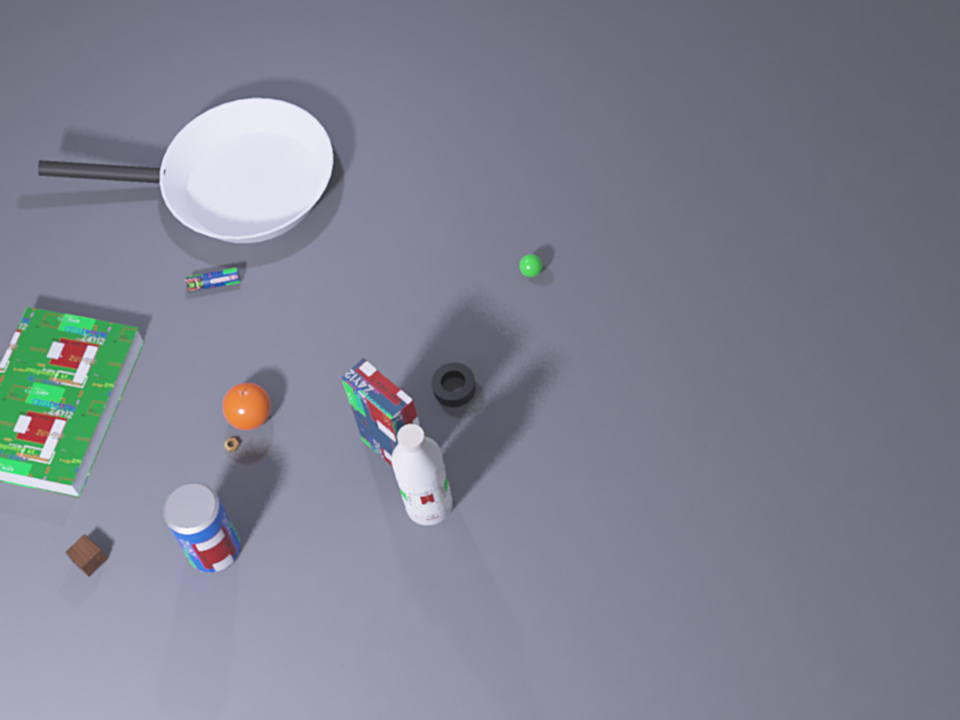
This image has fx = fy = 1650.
dist the cube at (86,555) to the bottle at (421,476)? Use a full sentence.
In the real scene, the cube at (86,555) and the bottle at (421,476) are separated by 0.43 m, point to point.
Please report the distance between the lens and the box at (378,408). Use a full sentence.
Measured from the camera, the box at (378,408) is 1.92 m away.
How far away does the ball at (530,265) sit from the point where this was shot? Use a full sentence.
The camera sees the ball at (530,265) at a depth of 2.16 m.
Find the depth of the surface at (46,351). Use a full sentence.
Measured from the camera, the surface at (46,351) is 2.15 m away.
distance from camera to the surface at (237,272)? Use a full sentence.
The surface at (237,272) lies at roughly 2.21 m from the camera.
